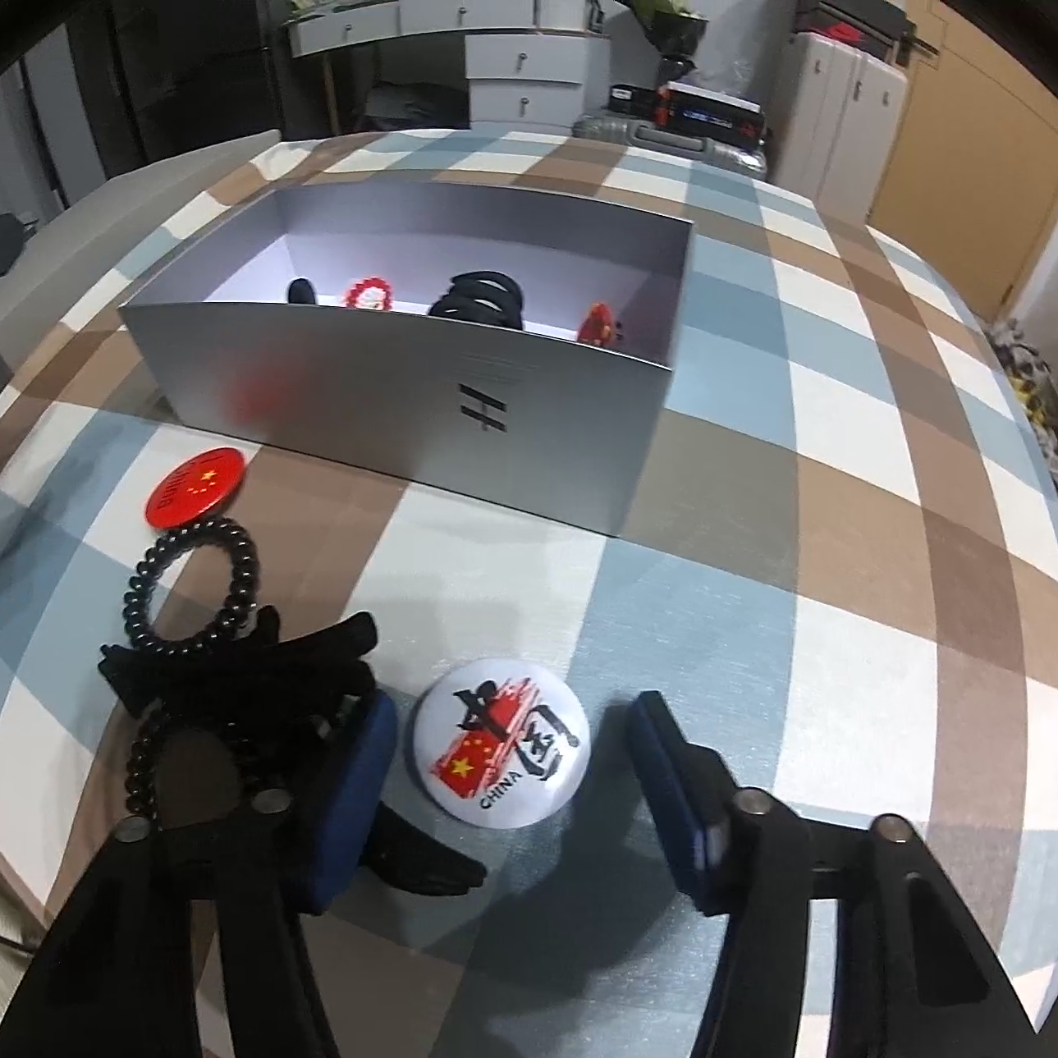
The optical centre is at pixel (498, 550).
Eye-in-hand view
Q: Express the location of the round white badge relative to the camera as a 3D vector in mm, with the axes being x right, y down, z forward.
A: (-3, 39, 114)
